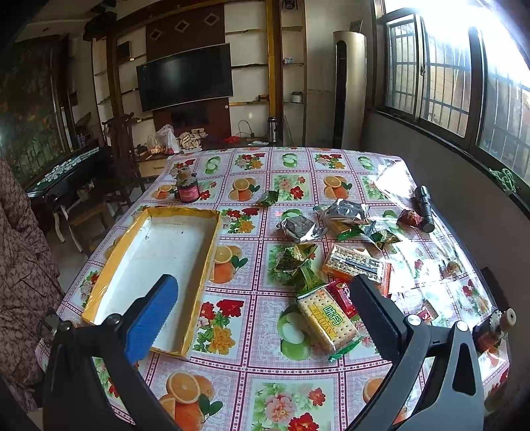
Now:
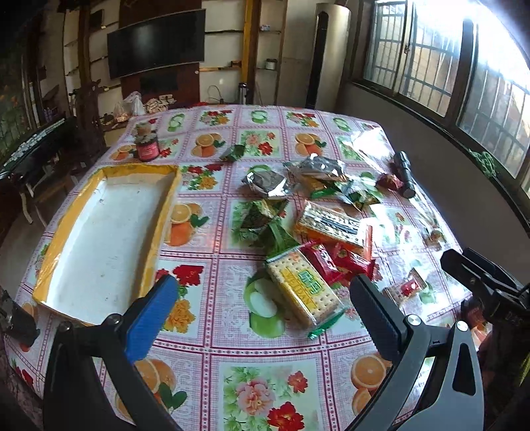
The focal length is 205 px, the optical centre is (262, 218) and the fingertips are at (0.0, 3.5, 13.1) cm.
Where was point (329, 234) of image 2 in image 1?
[351, 274]
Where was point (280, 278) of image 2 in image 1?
[308, 312]
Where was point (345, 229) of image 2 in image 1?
[366, 268]
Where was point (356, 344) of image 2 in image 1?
[369, 367]
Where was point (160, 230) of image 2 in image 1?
[206, 270]
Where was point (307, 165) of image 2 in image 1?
[334, 211]
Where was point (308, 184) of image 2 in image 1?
[335, 228]
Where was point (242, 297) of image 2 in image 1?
[276, 327]
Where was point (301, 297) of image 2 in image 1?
[324, 328]
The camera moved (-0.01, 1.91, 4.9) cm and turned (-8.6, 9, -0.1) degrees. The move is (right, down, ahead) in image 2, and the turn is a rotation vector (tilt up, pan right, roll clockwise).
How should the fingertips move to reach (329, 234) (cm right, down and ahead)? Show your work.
Same point in image 1: (351, 274)
Lens distortion: too large to triangulate
Depth by eye ≈ 27.0 cm
Right of the camera ≈ 9.1 cm
Down from the camera ≈ 2.1 cm
From the fingertips = (right, down, depth) - fingertips = (9.1, 2.1, 27.0) - (0.0, 3.5, 13.1) = (9.1, -1.4, 13.9) cm
Is that point where the fingertips would close? no
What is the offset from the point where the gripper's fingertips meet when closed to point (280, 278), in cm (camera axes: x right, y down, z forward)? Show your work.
Same point in image 1: (308, 312)
Lens distortion: small
Corrected for the turn = (308, 312) rotated by (8.6, -9, 0.1) degrees = (273, 275)
Parallax in x = 273 - 280 = -7 px, too small to triangulate
Depth by eye ≈ 21.9 cm
Right of the camera = (x - centre x) · depth / focal length = (280 - 262) · 21.9 / 205 = 1.9 cm
Down from the camera = (y - centre y) · depth / focal length = (278 - 218) · 21.9 / 205 = 6.4 cm
From the fingertips = (right, down, depth) - fingertips = (1.9, 6.4, 21.9) - (0.0, 3.5, 13.1) = (1.9, 2.9, 8.8) cm
Is that point where the fingertips would close? no
